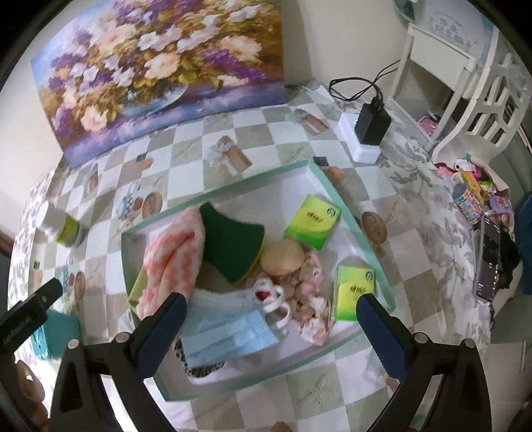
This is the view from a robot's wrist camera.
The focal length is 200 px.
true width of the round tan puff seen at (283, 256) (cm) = 4.7
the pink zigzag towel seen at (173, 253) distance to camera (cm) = 18.3
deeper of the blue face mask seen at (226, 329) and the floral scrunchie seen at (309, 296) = floral scrunchie
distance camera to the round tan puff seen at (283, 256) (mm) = 212
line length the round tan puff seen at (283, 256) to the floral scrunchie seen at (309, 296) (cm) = 5.1
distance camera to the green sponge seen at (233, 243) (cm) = 22.1
